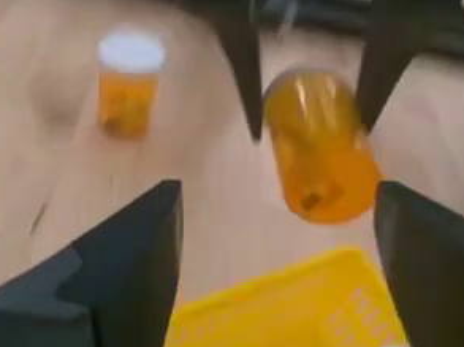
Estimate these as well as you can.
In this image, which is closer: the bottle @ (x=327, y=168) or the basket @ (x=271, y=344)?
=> The bottle.
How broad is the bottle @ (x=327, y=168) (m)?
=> 0.039 m.
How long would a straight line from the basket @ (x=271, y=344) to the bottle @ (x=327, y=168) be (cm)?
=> 13.7 cm.
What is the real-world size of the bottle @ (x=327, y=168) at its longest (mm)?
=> 70 mm.
